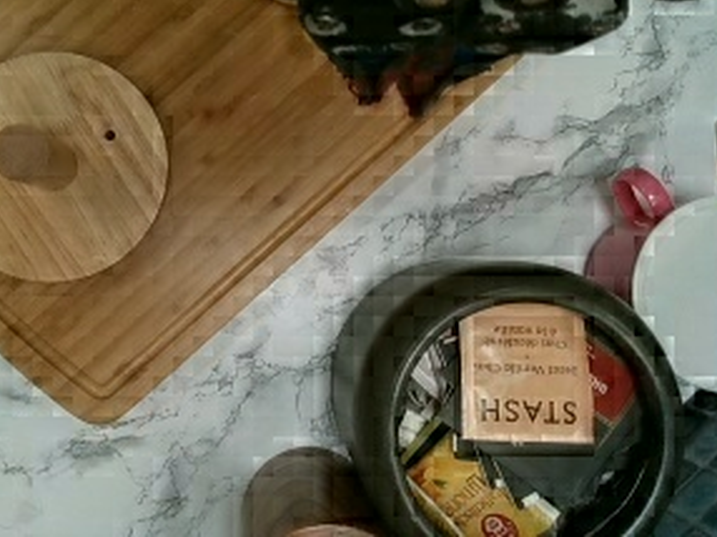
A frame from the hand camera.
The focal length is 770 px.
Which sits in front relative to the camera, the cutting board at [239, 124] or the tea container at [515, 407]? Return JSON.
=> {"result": "tea container"}
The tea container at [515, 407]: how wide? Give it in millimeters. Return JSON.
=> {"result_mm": 65}
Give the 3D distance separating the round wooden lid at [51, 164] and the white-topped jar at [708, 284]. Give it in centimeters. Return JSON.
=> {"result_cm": 36.8}
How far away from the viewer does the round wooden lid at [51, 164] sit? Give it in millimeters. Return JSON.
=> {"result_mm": 419}
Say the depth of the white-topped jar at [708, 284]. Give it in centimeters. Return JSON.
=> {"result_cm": 43.2}
